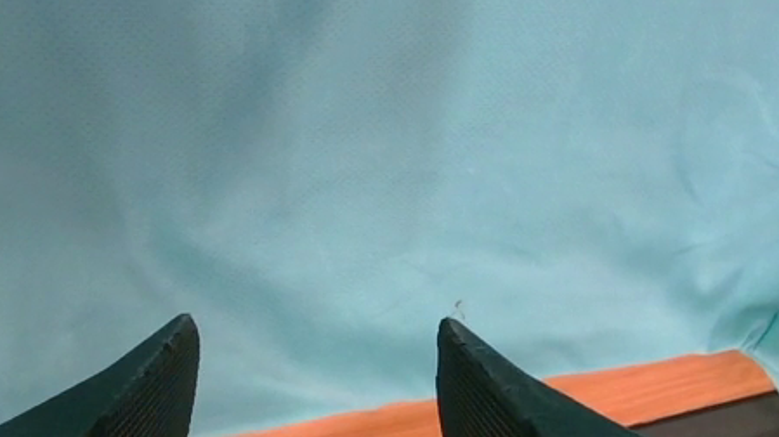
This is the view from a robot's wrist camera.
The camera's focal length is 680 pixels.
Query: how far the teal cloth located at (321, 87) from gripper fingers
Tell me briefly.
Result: That's about 6.2 centimeters.
